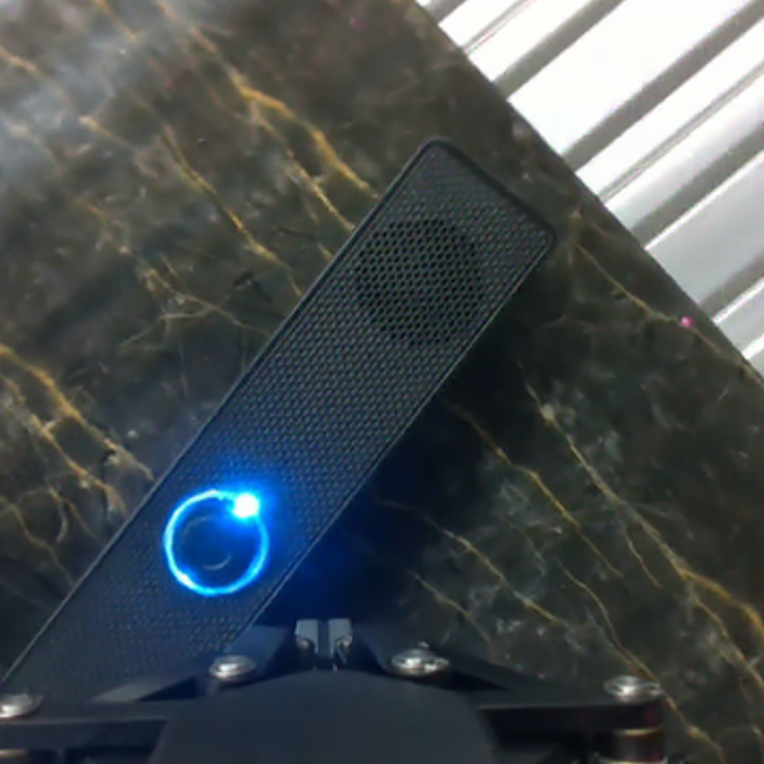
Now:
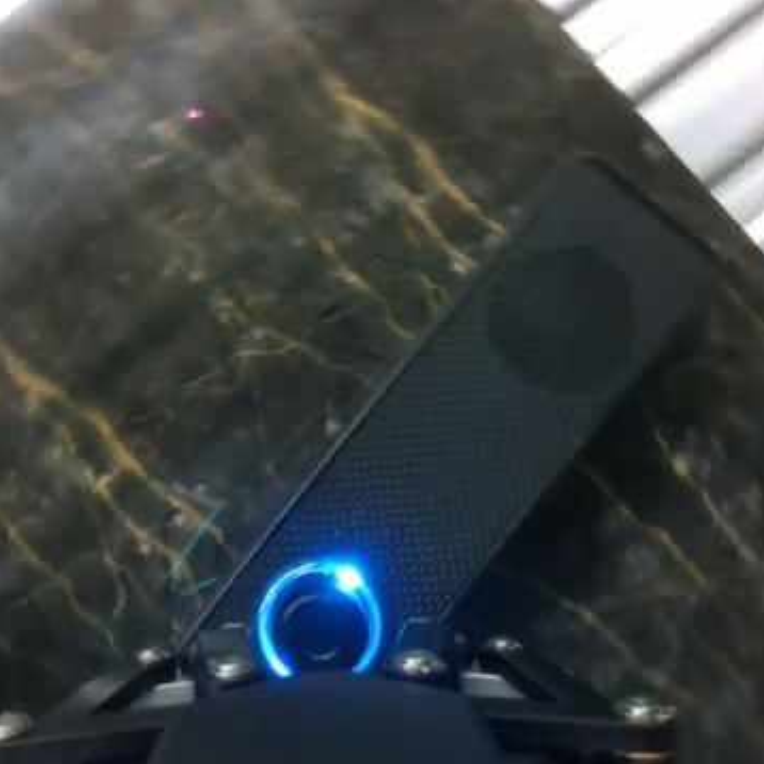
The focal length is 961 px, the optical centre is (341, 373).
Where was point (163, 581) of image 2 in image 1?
[101, 512]
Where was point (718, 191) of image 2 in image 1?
[585, 167]
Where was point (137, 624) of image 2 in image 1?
[77, 547]
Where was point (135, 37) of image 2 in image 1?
[61, 42]
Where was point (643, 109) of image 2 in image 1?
[511, 96]
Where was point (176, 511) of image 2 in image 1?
[111, 452]
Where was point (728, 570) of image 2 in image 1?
[590, 504]
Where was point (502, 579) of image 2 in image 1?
[391, 511]
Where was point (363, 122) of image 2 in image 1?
[264, 112]
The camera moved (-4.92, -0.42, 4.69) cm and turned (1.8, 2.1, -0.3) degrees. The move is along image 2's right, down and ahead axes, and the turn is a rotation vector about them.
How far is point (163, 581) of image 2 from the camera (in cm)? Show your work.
Match in image 1: (101, 512)
Lens distortion: small
Without the rotation = (101, 512) rotated by (-1.8, -2.1, 0.3) degrees = (61, 543)
Parallax in x = 61 - 163 = -102 px
Pixels from centre = 61 - 341 = -280 px
Depth = (focal length · move right - pixels from centre · move ahead) / parallax = (961 · (-4.92) - (-280) · 4.69) / (-102) = (-4728.12 - (-1313.2)) / (-102) = -3414.92 / (-102) = 33.5 cm
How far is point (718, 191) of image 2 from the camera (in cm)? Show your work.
Match in image 1: (585, 167)
Lens distortion: small
Without the rotation = (585, 167) rotated by (-1.8, -2.1, 0.3) degrees = (547, 201)
Parallax in x = 547 - 718 = -171 px
Pixels from centre = 547 - 341 = 206 px
Depth = (focal length · move right - pixels from centre · move ahead) / parallax = (961 · (-4.92) - 206 · 4.69) / (-171) = (-4728.12 - 966.14) / (-171) = -5694.26 / (-171) = 33.3 cm
